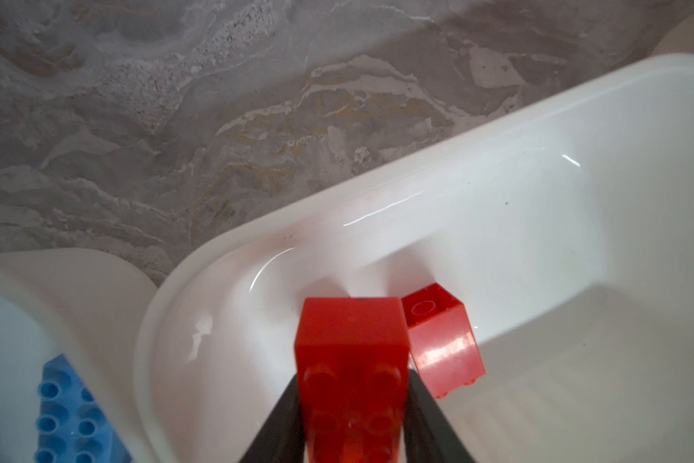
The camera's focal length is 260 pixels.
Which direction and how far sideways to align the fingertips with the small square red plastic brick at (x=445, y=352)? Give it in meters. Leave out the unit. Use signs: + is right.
0.044
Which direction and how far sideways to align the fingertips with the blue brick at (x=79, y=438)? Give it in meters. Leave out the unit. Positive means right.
-0.128
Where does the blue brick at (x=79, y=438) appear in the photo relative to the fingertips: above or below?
below
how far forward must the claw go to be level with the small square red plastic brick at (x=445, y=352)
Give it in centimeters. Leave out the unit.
2.6
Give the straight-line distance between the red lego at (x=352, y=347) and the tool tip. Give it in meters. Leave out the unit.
0.033
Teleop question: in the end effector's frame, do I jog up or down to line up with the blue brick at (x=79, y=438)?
down
